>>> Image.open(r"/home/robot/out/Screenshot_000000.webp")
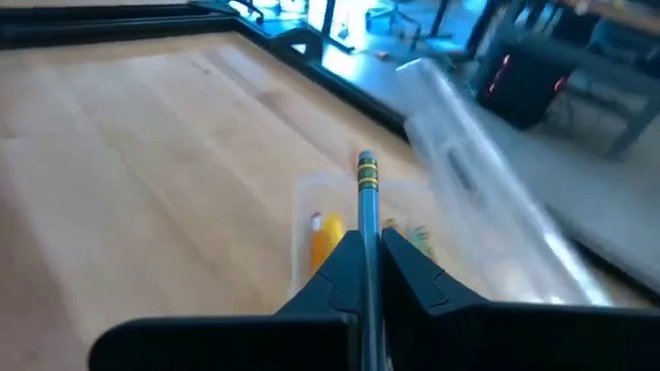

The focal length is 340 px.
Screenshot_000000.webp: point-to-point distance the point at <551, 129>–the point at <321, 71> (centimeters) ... 225.4
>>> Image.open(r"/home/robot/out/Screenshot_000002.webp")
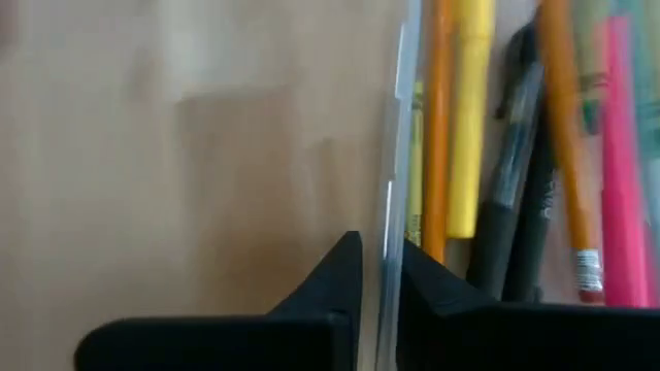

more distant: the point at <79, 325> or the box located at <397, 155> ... box located at <397, 155>
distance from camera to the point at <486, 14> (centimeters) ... 12.5
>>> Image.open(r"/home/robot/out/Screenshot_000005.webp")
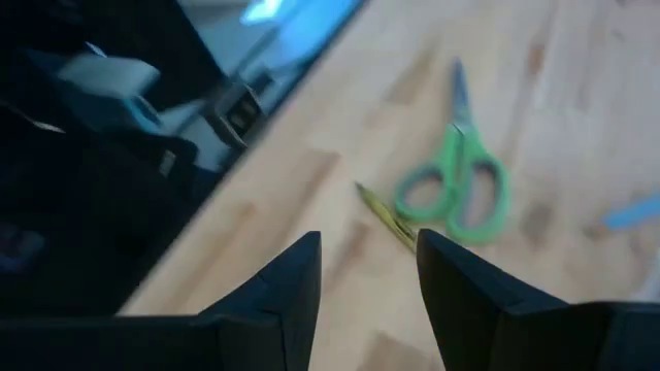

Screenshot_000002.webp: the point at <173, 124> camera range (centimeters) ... 10.9
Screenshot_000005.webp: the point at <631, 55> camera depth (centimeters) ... 27.3
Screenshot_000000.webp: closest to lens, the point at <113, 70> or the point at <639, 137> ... point at <113, 70>
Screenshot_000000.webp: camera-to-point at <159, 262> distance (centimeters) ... 21.6
